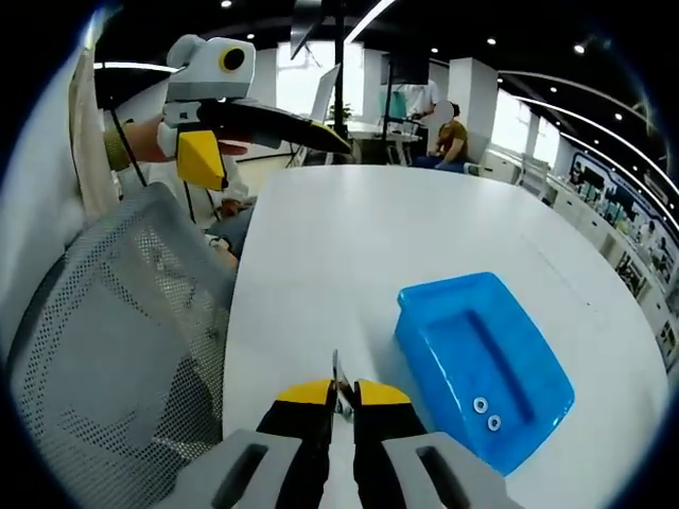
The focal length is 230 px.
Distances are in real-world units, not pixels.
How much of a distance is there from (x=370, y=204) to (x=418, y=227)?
0.115 meters

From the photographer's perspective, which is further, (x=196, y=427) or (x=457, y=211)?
(x=457, y=211)

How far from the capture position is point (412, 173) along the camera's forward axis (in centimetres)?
65.0

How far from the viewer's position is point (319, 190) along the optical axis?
0.483 m

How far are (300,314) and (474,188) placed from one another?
0.696 metres

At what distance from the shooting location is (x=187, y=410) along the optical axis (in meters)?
0.132

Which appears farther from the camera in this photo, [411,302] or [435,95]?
[435,95]

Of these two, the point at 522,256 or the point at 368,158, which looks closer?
the point at 522,256

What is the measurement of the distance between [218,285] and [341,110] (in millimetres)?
803

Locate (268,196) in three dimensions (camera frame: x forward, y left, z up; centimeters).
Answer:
(45.3, 16.1, 16.4)

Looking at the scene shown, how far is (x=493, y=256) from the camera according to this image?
0.320m

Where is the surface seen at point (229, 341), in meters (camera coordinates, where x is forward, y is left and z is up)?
(0.190, 0.109, -0.068)

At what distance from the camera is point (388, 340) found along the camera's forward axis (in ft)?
0.665

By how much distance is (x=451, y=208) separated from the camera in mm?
452

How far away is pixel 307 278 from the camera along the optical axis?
0.263 m

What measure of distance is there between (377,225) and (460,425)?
317 mm

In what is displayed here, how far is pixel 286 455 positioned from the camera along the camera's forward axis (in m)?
0.044

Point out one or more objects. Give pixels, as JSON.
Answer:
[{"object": "tweezers", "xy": [336, 373]}, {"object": "grey mesh chair", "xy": [118, 318]}]
